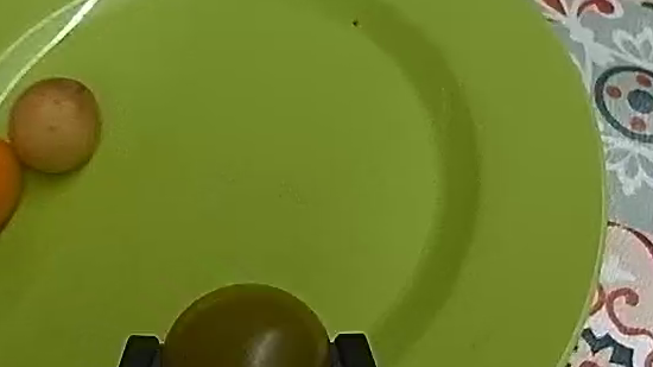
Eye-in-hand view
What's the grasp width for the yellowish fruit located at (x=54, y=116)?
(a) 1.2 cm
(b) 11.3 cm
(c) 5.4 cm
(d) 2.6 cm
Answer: d
